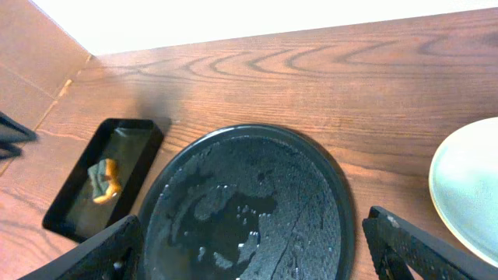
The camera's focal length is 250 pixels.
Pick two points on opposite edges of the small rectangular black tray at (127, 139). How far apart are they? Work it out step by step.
True size: about 28.2 cm
Edge pixels: (71, 239), (143, 119)
Size in pixels = sqrt((143 - 71)^2 + (239 - 119)^2) = 140 px
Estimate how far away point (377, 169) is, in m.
0.361
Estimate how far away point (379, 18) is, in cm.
49.7
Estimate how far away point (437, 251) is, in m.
0.061
